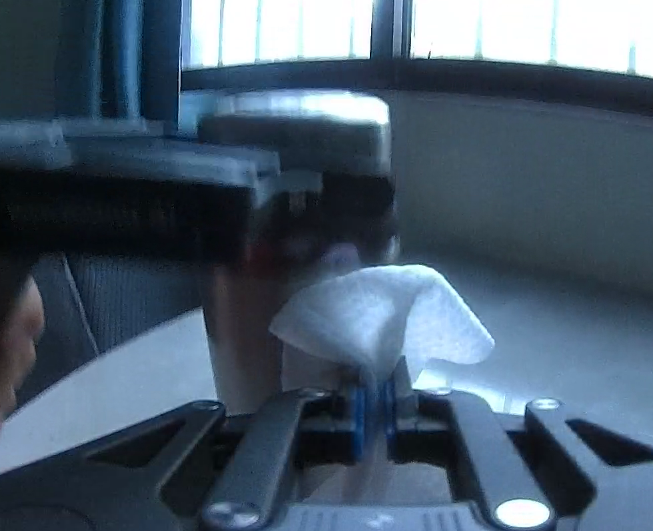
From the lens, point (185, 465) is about 0.07m away.
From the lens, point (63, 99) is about 1.17m away.
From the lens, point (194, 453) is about 0.08m away.
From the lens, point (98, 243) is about 0.10m away.
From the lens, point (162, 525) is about 0.05m away.
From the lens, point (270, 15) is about 1.29m away.
